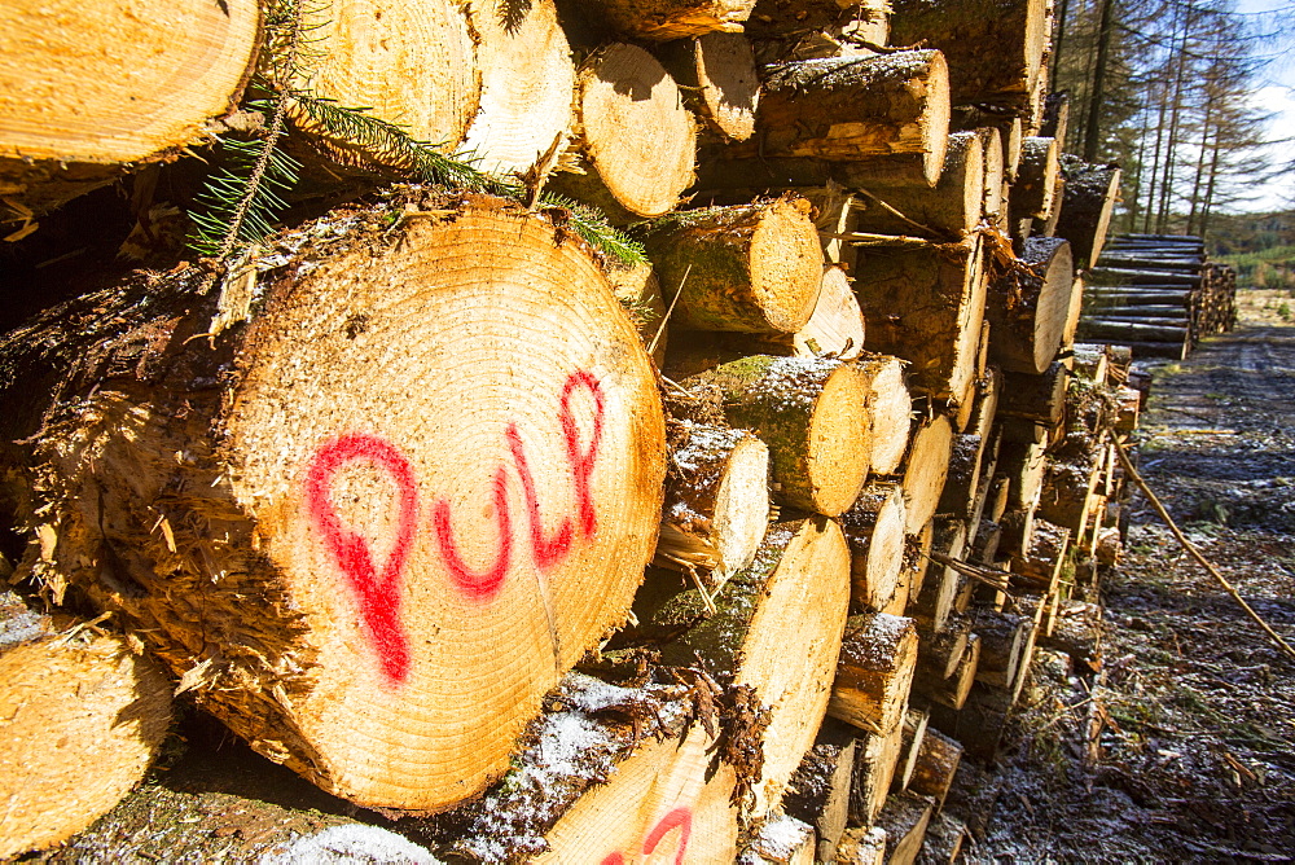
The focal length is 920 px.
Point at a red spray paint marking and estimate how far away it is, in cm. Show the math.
Position in the image: (358, 549)
Edge pixels: (347, 435), (396, 681)
Span in pixels = √((396 − 347)² + (681 − 435)²) = 251 px
Physical span ≈ 15.8 cm
Distance = focal length × physical span / span in pixels = 920 × 15.8 / 251 = 57.9 cm
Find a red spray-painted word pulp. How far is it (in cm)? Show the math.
Position in the image: (407, 521)
Edge pixels: (339, 567), (601, 440)
Span in pixels = √((601 − 339)² + (567 − 440)²) = 291 px
Physical span ≈ 18.8 cm
Distance = focal length × physical span / span in pixels = 920 × 18.8 / 291 = 59.4 cm
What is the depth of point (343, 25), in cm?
56.1
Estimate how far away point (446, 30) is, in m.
0.61
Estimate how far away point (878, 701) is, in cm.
109.6
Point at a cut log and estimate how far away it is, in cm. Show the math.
Position in the image: (771, 639)
Edge pixels: (753, 812), (781, 522)
Span in pixels = √((781 − 753)² + (812 − 522)²) = 291 px
Physical span ≈ 29.8 cm
Distance = focal length × physical span / span in pixels = 920 × 29.8 / 291 = 94.2 cm
